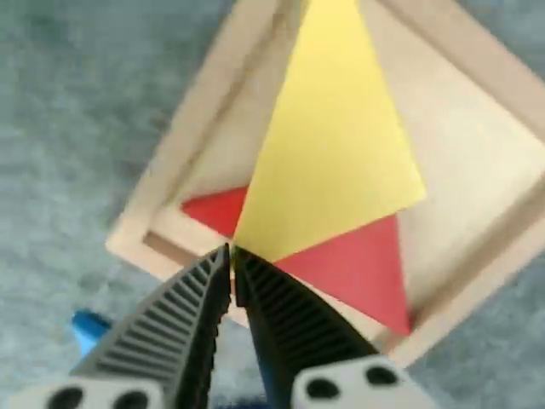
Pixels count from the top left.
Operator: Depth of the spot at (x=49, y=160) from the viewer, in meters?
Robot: 0.125
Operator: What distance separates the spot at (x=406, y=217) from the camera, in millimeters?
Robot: 133
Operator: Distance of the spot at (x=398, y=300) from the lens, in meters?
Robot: 0.143
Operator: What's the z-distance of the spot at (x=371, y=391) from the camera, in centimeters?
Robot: 7.0
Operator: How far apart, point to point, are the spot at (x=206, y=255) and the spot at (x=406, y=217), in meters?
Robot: 0.069
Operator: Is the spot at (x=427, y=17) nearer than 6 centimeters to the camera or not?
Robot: No
